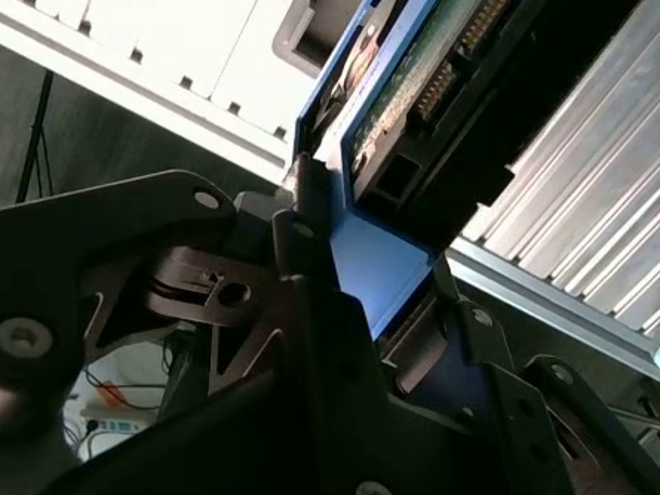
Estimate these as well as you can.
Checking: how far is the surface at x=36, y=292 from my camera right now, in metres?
0.074m
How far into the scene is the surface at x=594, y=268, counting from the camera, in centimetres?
53.3cm
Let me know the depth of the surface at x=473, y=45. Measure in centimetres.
11.3cm
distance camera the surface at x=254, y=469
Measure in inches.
2.7in
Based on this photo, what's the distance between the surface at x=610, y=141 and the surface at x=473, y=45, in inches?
16.2in
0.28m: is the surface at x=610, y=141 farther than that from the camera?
yes
